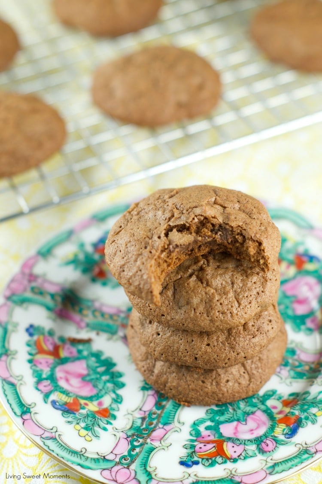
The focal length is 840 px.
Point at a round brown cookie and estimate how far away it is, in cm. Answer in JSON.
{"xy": [188, 234], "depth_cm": 31.8}
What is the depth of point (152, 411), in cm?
34.9
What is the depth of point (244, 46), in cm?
58.3
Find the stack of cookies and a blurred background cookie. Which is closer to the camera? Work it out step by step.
Stack of cookies: at (200, 292), depth ≈ 32.4 cm
Blurred background cookie: at (156, 86), depth ≈ 48.3 cm
Comparison: 32.4 < 48.3
Answer: stack of cookies
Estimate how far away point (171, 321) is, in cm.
32.9
